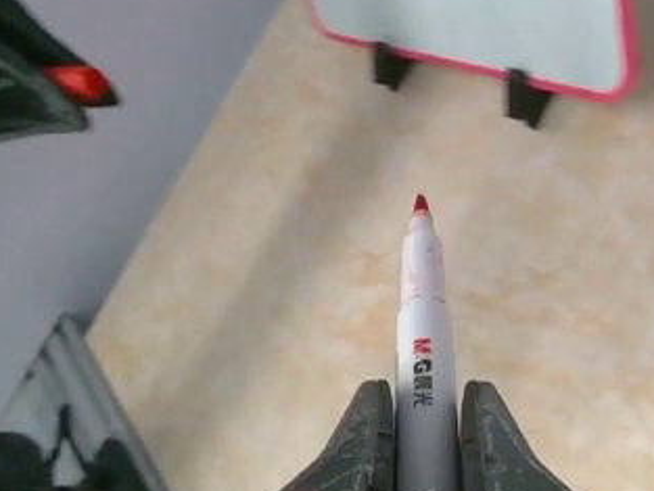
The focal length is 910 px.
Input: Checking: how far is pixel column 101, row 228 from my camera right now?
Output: 96.0 cm
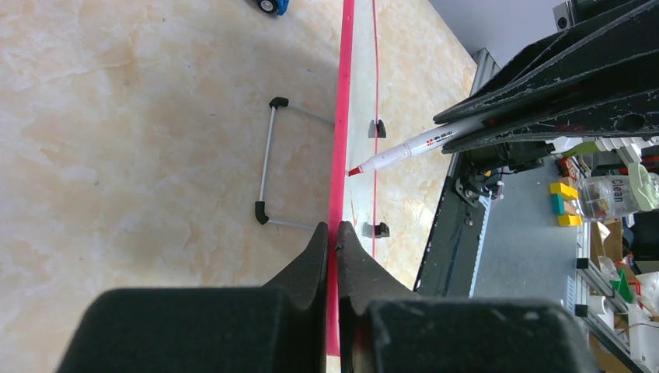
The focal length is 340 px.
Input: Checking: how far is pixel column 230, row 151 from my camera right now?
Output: 36.8 cm
